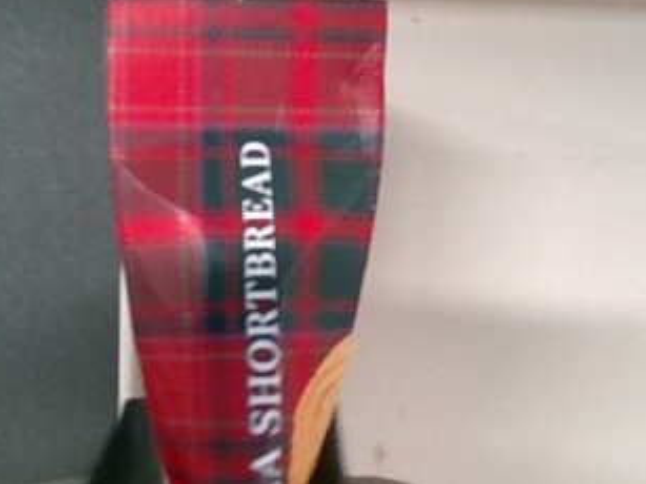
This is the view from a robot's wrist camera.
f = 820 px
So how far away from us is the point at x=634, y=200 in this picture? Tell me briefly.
Roughly 22.6 cm from the viewpoint.
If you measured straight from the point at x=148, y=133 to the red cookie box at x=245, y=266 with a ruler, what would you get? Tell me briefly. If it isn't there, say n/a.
Roughly 2.2 cm in a straight line.
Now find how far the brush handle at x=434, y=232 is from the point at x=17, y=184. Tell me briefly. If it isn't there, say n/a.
n/a
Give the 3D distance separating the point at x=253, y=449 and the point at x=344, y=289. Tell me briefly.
~2.5 cm
